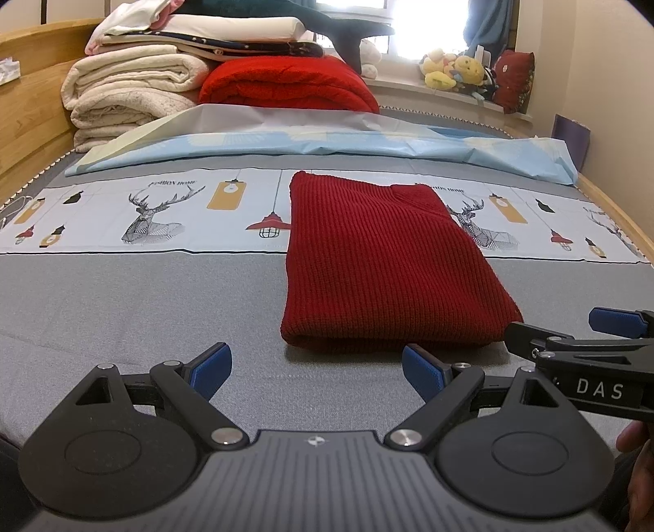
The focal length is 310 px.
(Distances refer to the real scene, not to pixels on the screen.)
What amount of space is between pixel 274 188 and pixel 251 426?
0.473m

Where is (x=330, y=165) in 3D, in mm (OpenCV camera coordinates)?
(29, -260, 712)

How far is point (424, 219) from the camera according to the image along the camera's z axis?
351mm

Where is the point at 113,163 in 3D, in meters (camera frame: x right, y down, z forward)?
(-0.616, -0.328, 0.720)

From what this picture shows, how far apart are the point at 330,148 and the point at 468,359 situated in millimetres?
651

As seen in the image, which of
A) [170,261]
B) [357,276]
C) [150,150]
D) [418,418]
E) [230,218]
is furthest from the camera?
[150,150]

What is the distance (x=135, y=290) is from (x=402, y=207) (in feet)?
1.258

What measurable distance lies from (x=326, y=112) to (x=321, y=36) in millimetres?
376

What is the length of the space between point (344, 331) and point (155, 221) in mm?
424

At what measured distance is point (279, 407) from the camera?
271 millimetres

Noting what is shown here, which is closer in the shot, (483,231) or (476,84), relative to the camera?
(483,231)

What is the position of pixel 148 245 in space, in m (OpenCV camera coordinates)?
(-0.283, -0.045, 0.450)

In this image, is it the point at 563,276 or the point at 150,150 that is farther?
the point at 150,150

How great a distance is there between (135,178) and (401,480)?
82.9 cm

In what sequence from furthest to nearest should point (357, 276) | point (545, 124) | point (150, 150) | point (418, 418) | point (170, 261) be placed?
1. point (545, 124)
2. point (150, 150)
3. point (170, 261)
4. point (357, 276)
5. point (418, 418)

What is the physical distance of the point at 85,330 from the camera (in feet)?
1.023

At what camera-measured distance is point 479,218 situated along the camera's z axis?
55.9 centimetres

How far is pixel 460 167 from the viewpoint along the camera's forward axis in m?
0.781

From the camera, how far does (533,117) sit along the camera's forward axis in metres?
1.214

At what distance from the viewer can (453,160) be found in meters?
0.804

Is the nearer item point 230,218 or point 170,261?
point 170,261

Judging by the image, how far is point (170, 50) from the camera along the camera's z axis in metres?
0.735

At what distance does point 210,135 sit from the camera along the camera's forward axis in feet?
2.647
